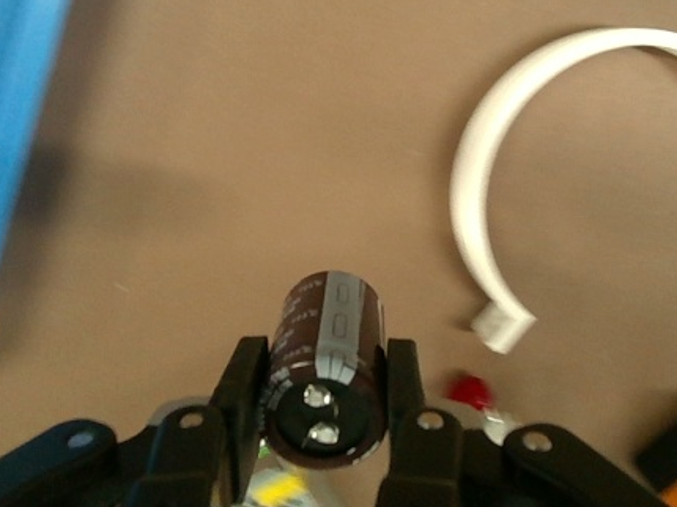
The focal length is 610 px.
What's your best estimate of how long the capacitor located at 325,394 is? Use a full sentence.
End to end, the capacitor located at 325,394 spans about 1.9 inches.

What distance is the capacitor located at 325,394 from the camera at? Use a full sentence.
The capacitor located at 325,394 is at a depth of 5.2 inches.

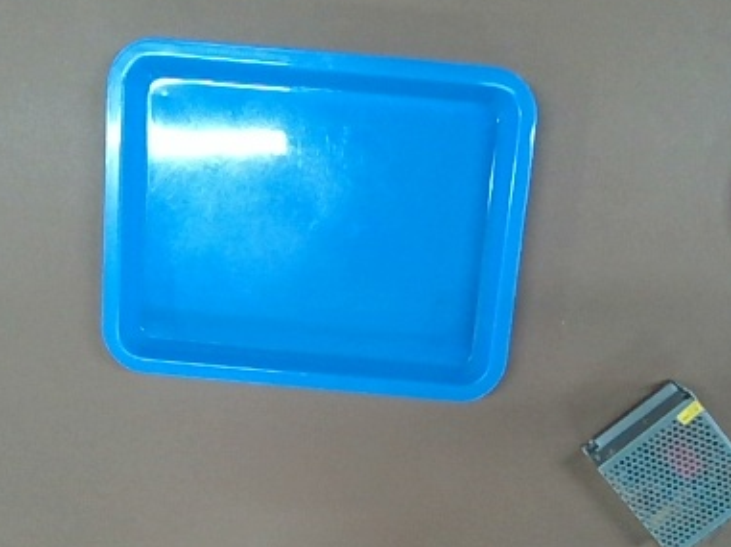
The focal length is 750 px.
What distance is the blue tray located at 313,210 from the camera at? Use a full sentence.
The blue tray located at 313,210 is at a depth of 24.3 inches.

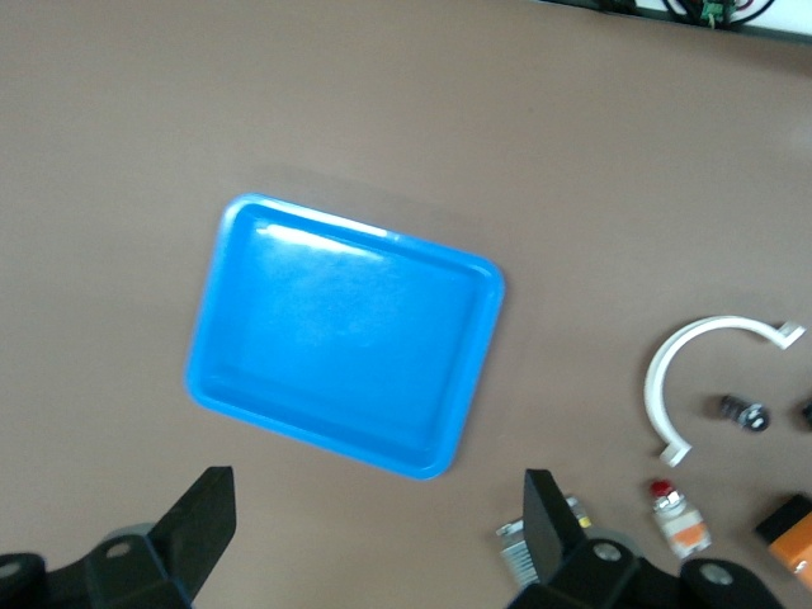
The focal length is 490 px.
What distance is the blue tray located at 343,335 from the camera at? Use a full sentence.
The blue tray located at 343,335 is at a depth of 23.4 inches.

